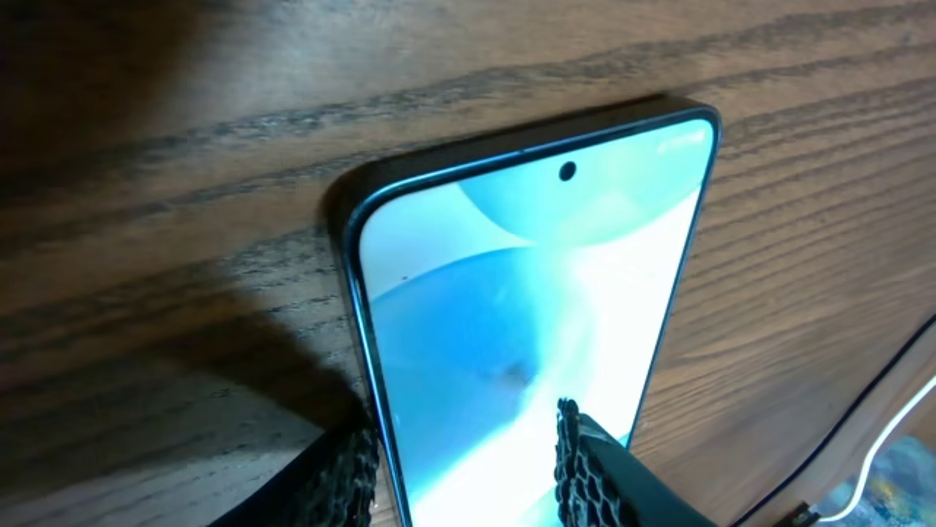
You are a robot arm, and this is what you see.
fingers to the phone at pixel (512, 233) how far 4.3 centimetres.
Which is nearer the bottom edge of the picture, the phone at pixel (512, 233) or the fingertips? The fingertips.
